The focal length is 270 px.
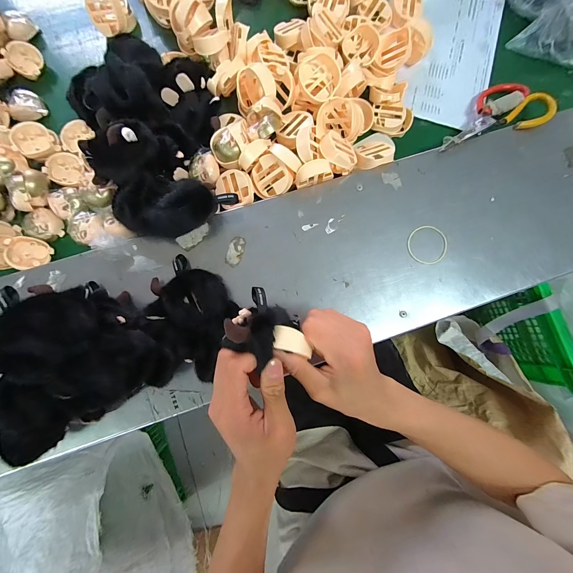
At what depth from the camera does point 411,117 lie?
420mm

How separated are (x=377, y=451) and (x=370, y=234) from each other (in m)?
0.339

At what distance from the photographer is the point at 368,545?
12.39 inches

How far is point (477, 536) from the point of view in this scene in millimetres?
282

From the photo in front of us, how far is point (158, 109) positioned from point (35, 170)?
0.189m

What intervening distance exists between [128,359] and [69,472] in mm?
429

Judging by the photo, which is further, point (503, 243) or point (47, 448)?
point (503, 243)

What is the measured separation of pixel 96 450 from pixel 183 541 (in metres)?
0.254

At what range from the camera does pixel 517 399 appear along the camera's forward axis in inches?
21.60

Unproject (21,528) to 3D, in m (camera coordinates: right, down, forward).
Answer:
(-0.432, 0.394, 0.435)

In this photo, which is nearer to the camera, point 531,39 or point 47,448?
point 47,448

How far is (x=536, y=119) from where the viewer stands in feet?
1.322

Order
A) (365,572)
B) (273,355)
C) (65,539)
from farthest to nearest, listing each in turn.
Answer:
(65,539)
(365,572)
(273,355)

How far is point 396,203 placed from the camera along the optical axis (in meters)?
0.387

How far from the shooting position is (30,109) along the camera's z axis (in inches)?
15.95

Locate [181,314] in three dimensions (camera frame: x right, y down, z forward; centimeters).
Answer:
(-11.9, 3.1, 30.2)

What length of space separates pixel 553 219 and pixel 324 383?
0.424 metres

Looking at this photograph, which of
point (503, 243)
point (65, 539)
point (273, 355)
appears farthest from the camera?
point (65, 539)

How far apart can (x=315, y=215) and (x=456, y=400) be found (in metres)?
0.550

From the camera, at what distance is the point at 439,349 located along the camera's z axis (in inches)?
27.38

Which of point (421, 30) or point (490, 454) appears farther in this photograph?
point (421, 30)

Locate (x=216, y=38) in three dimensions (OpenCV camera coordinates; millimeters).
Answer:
(-104, -369, 397)

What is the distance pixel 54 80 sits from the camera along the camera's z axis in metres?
0.439
